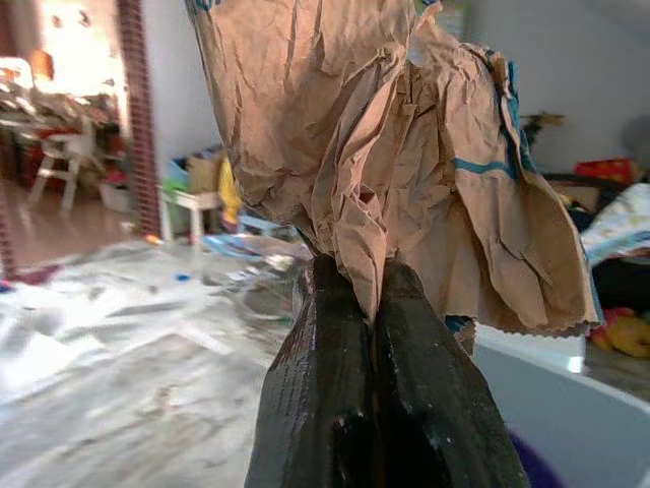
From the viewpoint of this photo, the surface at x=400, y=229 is 12.3 centimetres away.
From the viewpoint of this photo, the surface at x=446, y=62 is 13.7 centimetres away.
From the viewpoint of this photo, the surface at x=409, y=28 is 12.5 centimetres away.
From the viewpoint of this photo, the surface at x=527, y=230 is 12.9 centimetres away.
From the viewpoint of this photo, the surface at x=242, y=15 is 11.7 centimetres away.
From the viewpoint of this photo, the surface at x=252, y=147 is 12.1 centimetres away.
